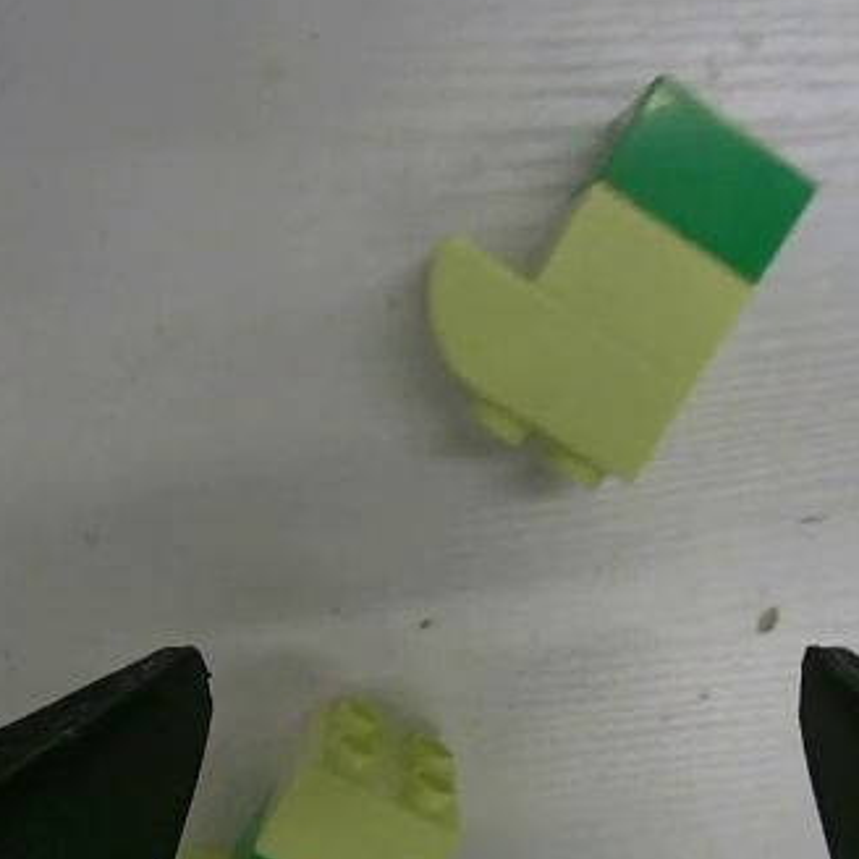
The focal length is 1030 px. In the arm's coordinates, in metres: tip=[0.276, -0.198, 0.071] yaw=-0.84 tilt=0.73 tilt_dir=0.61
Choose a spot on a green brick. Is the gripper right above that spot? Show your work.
Green brick: pixel (682, 163)
Spot straight below the gripper: (479, 594)
Error right in the image ≈ 0.032 m
Error up in the image ≈ 0.075 m
Image right, in the arm's axes = (cos(yaw), sin(yaw)) = (cos(-0.84), sin(-0.84)) = (0.667, -0.745)
Image up, in the arm's axes = (-sin(yaw), cos(yaw)) = (0.745, 0.667)
Move = error right × image right + error up × image up = 0.032 × (0.667, -0.745) + 0.075 × (0.745, 0.667) = (0.077, 0.026) m
New position = tip + move = (0.276, -0.198) + (0.077, 0.026) = (0.353, -0.172) m
Distance to move = √(0.077² + 0.026²) = 0.081 m
Lined up (within 0.02 m)? 0.081 ≥ 0.02, so no
